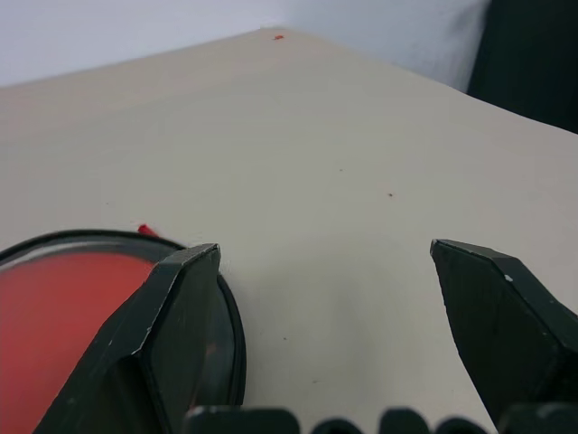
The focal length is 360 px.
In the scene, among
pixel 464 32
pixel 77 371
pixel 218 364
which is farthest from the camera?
pixel 464 32

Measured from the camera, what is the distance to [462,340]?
0.085 meters

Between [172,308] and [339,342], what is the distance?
0.131m

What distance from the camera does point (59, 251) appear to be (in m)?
0.204

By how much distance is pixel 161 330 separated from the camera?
0.063m

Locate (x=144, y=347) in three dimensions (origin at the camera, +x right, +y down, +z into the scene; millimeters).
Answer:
(-23, 22, 59)

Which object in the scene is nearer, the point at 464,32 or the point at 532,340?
the point at 532,340

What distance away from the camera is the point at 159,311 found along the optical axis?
6.5 cm

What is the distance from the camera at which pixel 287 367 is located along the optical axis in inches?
6.88

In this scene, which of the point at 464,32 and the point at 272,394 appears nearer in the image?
the point at 272,394

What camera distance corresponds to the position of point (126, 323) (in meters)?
0.063

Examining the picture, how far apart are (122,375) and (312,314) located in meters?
0.145

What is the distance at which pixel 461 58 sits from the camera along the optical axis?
1.028m

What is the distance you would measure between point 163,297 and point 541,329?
0.068m

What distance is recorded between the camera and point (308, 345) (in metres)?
0.181

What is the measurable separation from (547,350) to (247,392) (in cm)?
13.7

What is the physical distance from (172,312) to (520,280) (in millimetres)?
69

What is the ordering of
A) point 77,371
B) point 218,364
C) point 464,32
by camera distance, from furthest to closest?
point 464,32 > point 218,364 > point 77,371

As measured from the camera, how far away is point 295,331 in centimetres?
18.8

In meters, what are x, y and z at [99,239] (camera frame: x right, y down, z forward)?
(-0.108, 0.013, 0.209)

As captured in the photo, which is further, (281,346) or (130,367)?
(281,346)

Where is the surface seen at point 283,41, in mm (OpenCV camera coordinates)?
(1, -310, 625)

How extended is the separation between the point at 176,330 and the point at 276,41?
2.132ft
